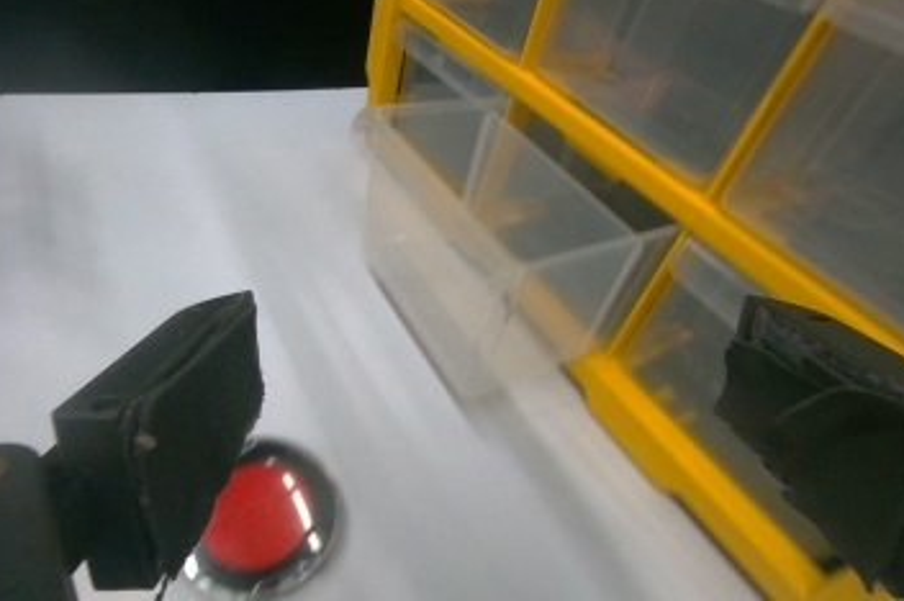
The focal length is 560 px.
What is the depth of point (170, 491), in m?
0.062
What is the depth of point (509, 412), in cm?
27.6
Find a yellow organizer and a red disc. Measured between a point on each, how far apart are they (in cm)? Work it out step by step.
Yellow organizer: at (774, 104), depth: about 19.1 cm
Red disc: at (260, 522), depth: about 20.4 cm
Difference across the image: about 23.4 cm
Depth difference = 20.4 - 19.1 = 1.3 cm
Straight-line distance = sqrt(difference across the image^2 + depth difference^2) = sqrt(23.4^2 + 1.3^2) = 23.4 cm
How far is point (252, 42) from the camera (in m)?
0.472
